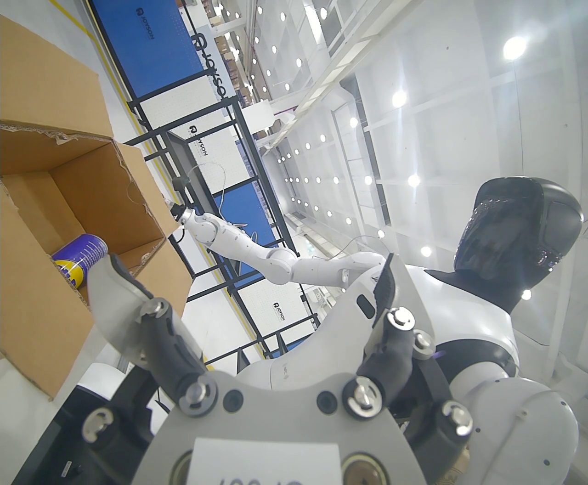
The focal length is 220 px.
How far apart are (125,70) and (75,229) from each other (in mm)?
3257

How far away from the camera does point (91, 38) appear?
7.244 ft

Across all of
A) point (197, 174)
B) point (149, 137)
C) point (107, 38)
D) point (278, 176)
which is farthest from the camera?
point (278, 176)

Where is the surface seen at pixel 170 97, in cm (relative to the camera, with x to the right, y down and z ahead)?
(-136.5, -185.1, 262.5)

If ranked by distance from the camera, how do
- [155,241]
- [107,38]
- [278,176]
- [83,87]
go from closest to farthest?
1. [83,87]
2. [155,241]
3. [107,38]
4. [278,176]

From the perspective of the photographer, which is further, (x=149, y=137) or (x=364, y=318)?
(x=149, y=137)

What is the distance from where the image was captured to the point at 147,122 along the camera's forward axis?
265.3cm

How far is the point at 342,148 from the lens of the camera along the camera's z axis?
6089mm

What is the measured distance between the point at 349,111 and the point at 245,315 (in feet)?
18.331

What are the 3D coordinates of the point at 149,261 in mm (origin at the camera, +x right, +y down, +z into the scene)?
(-241, 27, 400)

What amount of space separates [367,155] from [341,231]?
8.147 feet

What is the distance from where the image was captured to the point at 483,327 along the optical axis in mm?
326

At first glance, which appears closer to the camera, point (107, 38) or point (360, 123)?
point (107, 38)

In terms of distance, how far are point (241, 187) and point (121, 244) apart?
110.40 inches

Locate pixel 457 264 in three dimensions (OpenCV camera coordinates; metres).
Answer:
(0.389, 0.040, 0.467)

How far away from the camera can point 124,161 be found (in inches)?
17.60

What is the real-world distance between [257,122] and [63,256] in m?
6.575

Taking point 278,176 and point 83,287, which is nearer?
point 83,287

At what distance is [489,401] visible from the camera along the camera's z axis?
24.5 centimetres

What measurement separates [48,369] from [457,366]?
1.560ft

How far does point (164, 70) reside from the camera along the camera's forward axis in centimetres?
253.3

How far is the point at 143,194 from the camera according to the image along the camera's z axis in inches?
18.69

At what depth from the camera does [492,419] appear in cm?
22.4
